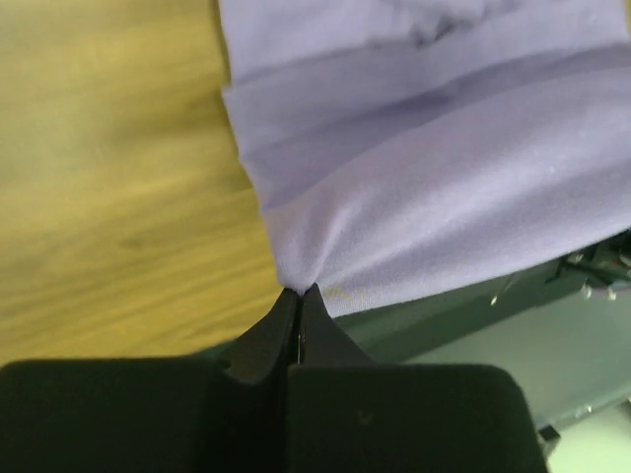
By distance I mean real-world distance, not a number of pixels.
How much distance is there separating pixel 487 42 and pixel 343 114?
103 mm

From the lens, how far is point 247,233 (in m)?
0.260

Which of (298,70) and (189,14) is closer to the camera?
(189,14)

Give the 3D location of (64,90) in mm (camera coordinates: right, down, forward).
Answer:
(-119, -71, 179)

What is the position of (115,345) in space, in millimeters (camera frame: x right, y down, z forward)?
(-157, 80, 296)

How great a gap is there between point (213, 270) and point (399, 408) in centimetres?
24.9

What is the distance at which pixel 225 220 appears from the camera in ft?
0.815

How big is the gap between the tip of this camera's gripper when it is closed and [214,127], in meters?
0.114

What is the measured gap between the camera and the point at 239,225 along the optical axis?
25.4 centimetres

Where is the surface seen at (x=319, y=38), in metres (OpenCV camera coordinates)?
(0.001, -0.110, 0.207)

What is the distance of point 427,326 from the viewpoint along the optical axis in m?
0.405

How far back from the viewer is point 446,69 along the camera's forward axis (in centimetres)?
24.1

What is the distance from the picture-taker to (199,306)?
0.925ft

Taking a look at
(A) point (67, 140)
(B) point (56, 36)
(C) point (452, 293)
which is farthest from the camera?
(C) point (452, 293)

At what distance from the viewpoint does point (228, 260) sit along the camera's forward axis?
267 millimetres

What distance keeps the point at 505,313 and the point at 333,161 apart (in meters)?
0.326

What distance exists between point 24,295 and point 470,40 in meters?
0.313

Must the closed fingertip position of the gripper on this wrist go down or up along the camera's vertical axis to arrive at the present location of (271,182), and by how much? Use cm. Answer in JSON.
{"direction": "up", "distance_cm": 5.2}

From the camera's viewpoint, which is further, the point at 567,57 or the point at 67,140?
the point at 567,57

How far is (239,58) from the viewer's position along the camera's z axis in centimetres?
19.8

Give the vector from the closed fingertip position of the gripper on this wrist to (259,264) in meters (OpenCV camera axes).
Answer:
(-0.036, 0.000, 0.130)

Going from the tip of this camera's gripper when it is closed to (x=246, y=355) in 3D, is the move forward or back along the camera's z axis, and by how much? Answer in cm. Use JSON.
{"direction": "back", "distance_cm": 7.1}

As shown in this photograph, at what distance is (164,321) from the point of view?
0.914 feet

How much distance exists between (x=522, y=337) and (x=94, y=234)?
503 millimetres

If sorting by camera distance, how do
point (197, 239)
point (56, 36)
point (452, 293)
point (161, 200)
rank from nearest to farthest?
point (56, 36) < point (161, 200) < point (197, 239) < point (452, 293)

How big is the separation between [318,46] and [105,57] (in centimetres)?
10.6

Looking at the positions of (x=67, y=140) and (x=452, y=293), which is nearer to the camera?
(x=67, y=140)
